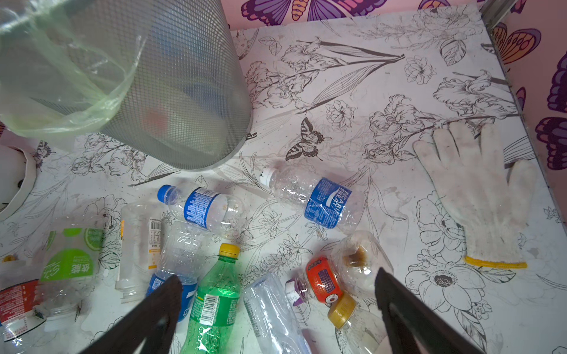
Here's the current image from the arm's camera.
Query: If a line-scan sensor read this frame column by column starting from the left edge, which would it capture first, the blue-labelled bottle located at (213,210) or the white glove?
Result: the blue-labelled bottle
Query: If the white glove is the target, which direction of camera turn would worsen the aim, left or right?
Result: left
